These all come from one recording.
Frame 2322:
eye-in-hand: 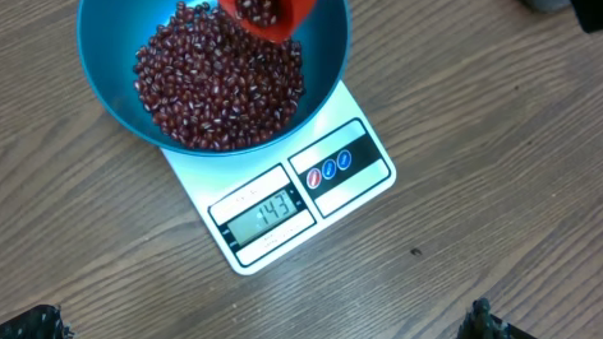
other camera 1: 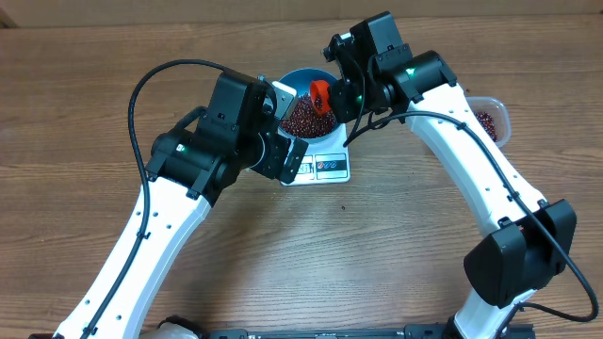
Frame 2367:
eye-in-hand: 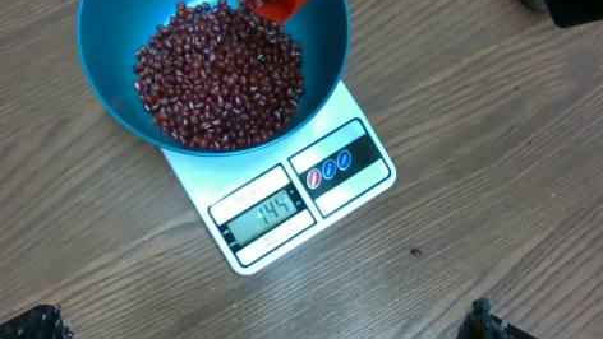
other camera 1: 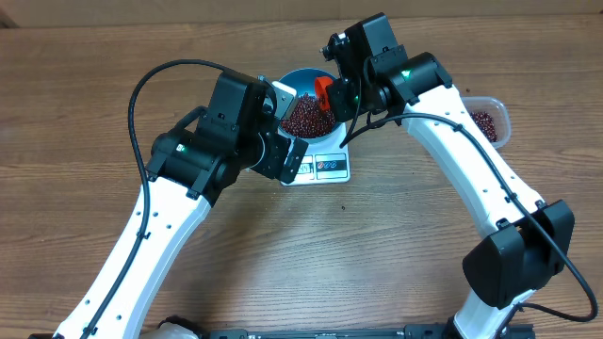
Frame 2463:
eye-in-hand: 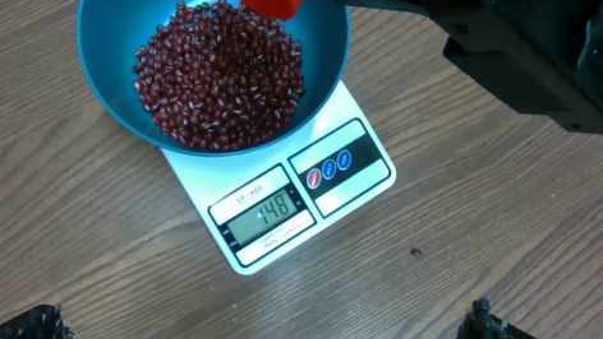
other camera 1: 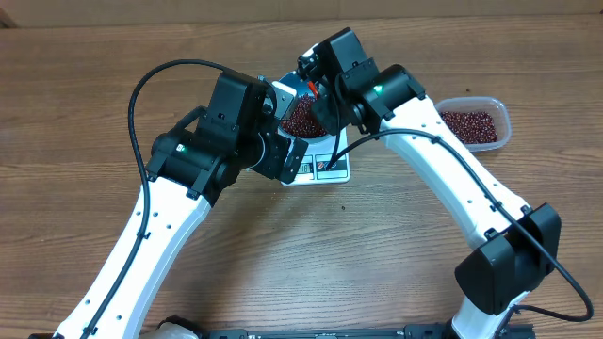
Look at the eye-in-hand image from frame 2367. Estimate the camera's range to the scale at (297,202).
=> 13 inches
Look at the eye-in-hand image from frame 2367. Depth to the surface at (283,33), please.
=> 13 inches
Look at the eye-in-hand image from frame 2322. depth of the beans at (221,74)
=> 11 inches
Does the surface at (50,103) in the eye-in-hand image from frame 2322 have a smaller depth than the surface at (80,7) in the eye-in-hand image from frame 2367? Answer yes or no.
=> No
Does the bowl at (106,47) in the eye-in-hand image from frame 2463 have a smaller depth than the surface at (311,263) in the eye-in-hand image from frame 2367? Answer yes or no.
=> Yes
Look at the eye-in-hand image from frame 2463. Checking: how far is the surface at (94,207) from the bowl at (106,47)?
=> 5 inches
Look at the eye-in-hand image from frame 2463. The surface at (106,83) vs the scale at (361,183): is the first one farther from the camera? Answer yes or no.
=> No
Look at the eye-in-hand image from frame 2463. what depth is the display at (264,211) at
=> 13 inches
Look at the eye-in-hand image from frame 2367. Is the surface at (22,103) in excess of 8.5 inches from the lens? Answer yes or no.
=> Yes
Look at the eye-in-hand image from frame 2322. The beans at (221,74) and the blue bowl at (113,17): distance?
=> 3 inches
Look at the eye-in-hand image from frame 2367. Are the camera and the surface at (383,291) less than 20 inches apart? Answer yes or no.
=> Yes
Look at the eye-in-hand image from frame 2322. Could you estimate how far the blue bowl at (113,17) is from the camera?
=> 11 inches
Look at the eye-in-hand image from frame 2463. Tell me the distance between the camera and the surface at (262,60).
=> 12 inches
